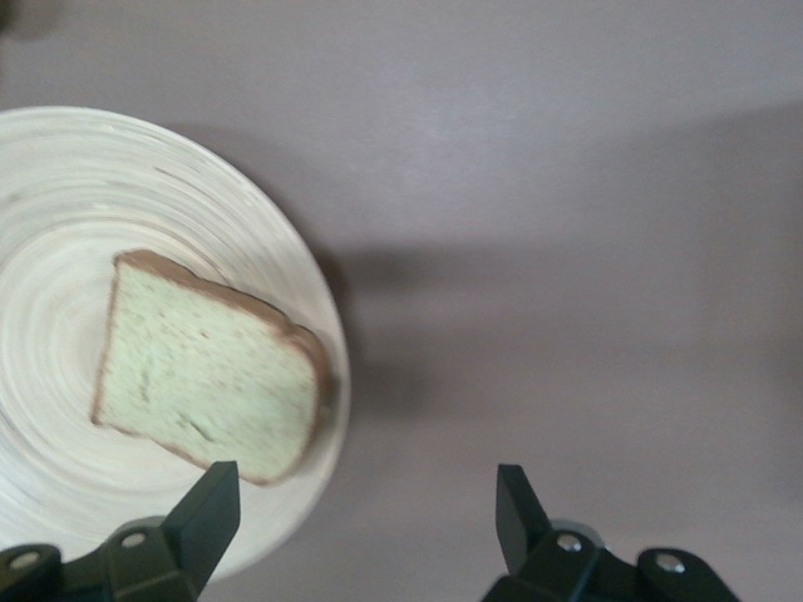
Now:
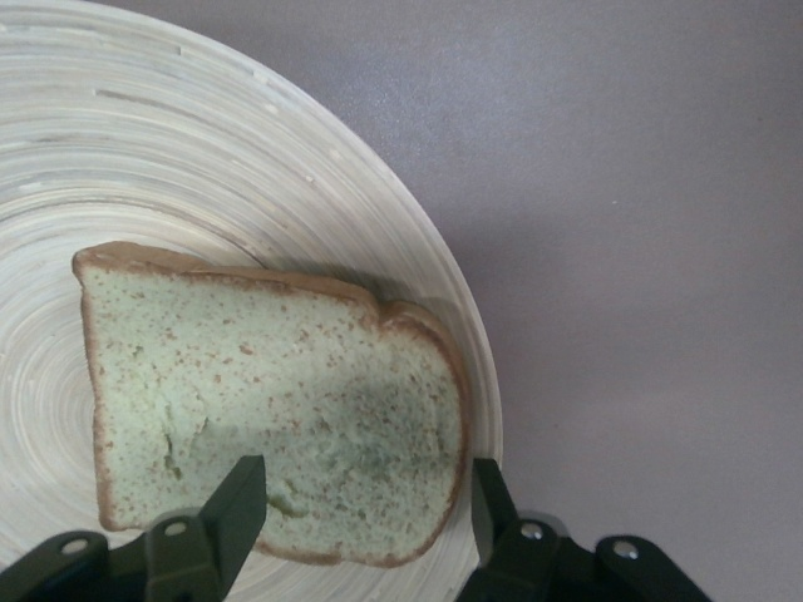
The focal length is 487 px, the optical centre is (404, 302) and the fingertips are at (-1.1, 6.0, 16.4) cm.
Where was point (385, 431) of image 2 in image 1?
[273, 401]
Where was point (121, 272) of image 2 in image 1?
[140, 270]
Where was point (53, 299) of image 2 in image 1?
[95, 272]
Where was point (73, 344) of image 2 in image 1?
[100, 304]
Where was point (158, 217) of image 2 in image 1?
[171, 240]
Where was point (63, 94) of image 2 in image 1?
[133, 164]
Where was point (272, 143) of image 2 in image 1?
[246, 220]
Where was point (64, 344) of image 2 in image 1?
[95, 303]
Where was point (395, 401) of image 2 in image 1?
[282, 385]
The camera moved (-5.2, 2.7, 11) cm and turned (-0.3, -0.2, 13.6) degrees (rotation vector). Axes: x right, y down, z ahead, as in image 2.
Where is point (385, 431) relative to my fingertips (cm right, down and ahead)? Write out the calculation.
Same point in image 1: (273, 401)
Lens distortion: small
Without the rotation = (273, 401) rotated by (0.3, 0.2, -13.6) degrees = (302, 426)
Disparity in x = 302 − 385 = -83 px
Pixels from centre = 302 − 404 = -102 px
Depth = (focal length × move right − pixels from centre × move ahead) / disparity = (487 × (-5.2) − (-102) × 11) / (-83) = (-2532.4 − (-1122)) / (-83) = -1410.4 / (-83) = 17.0 cm
Right of the camera = (x − centre x) × depth / focal length = (385 − 404) × 17.0 / 487 = -0.7 cm
Down from the camera = (y − centre y) × depth / focal length = (431 − 302) × 17.0 / 487 = 4.5 cm
Offset = (right, down, depth) − fingertips = (-0.7, 4.5, 17.0) − (-1.1, 6.0, 16.4) = (0.4, -1.5, 0.6) cm
Would closing now pinch that exact spot? maybe
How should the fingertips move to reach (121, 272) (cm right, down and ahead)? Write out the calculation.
Same point in image 1: (140, 270)
Lens distortion: small
Without the rotation = (140, 270) rotated by (0.3, 0.2, -13.6) degrees = (142, 330)
Disparity in y = 330 − 272 = 58 px
Pixels from centre = 330 − 302 = 28 px
Depth = (focal length × move down − pixels from centre × move ahead) / disparity = (487 × 2.7 − 28 × 11) / 58 = (1314.9 − 308) / 58 = 1006.9 / 58 = 17.4 cm
Right of the camera = (x − centre x) × depth / focal length = (121 − 404) × 17.4 / 487 = -10.1 cm
Down from the camera = (y − centre y) × depth / focal length = (272 − 302) × 17.4 / 487 = -1.1 cm
Offset = (right, down, depth) − fingertips = (-10.1, -1.1, 17.4) − (-1.1, 6.0, 16.4) = (-9.0, -7.1, 1.0) cm
Would closing now pinch that exact spot? no
